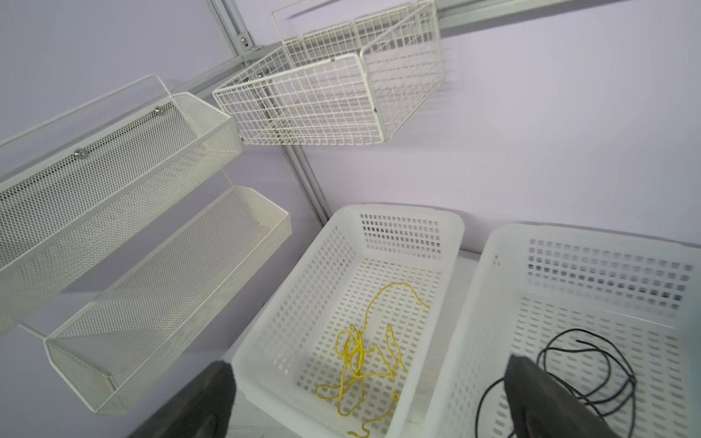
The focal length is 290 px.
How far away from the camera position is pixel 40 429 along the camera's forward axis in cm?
43.7

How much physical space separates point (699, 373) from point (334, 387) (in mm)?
441

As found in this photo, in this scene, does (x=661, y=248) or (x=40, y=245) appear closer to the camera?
(x=40, y=245)

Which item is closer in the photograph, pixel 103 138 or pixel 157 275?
pixel 103 138

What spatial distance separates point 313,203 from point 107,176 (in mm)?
415

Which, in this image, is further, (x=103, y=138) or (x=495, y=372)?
(x=103, y=138)

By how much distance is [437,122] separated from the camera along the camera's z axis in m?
0.427

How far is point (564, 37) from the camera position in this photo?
27.9cm

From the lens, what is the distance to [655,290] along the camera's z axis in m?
0.342

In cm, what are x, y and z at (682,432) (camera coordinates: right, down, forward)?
(34.0, 20.5, 28.7)

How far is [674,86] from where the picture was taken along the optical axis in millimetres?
254

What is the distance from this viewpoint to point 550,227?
39.2 centimetres

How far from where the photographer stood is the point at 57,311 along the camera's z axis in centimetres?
42.8

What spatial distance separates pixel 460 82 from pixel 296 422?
1.433 ft

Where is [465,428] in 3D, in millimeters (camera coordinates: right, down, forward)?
(130, 220, 328)

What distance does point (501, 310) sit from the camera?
0.415m

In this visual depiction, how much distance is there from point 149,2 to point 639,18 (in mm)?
613
